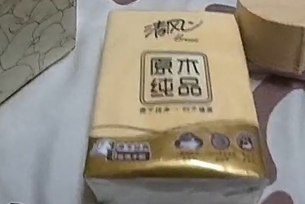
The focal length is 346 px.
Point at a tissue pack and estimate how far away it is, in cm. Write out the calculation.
Location: (172, 115)
Edges: (92, 108), (256, 110)
Span in pixels = √((256 - 92)² + (110 - 108)²) = 164 px
Actual span ≈ 5.1 cm
Distance = focal length · actual span / span in pixels = 346 · 5.1 / 164 = 10.8 cm
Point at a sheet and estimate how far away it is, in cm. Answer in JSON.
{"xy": [38, 171], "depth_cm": 11.5}
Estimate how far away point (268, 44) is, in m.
0.13
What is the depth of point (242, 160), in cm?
9.6
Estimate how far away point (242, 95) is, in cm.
10.8
